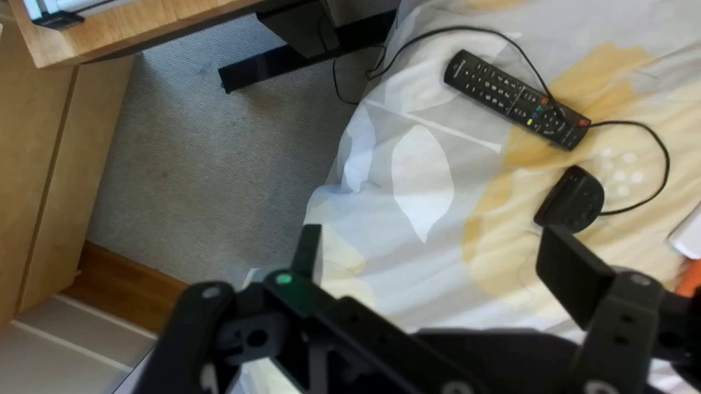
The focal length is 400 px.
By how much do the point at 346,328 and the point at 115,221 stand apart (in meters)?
1.52

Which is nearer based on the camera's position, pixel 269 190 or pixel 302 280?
pixel 302 280

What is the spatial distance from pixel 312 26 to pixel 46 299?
1.25 metres

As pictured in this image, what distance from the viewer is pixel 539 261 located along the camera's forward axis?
0.16 metres

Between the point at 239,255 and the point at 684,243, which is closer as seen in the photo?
the point at 684,243

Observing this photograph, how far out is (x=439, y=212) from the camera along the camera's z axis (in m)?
0.58

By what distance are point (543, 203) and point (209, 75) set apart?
3.396 feet

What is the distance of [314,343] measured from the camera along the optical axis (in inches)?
3.70

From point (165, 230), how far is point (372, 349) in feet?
4.73

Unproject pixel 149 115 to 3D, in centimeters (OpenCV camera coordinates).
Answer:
(-64.4, -26.2, 126.8)

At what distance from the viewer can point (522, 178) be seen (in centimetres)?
56.1

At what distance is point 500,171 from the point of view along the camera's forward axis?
563mm

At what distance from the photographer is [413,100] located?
54.9 centimetres

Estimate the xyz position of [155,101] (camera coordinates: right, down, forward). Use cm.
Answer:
(-61.7, -30.3, 125.5)

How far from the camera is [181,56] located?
3.983ft

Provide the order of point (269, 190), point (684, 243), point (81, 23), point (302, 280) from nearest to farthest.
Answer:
point (302, 280), point (81, 23), point (684, 243), point (269, 190)

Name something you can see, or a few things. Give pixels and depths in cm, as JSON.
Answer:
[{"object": "wooden dresser", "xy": [39, 180], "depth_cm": 104.3}]

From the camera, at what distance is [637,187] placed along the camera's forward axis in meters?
0.56
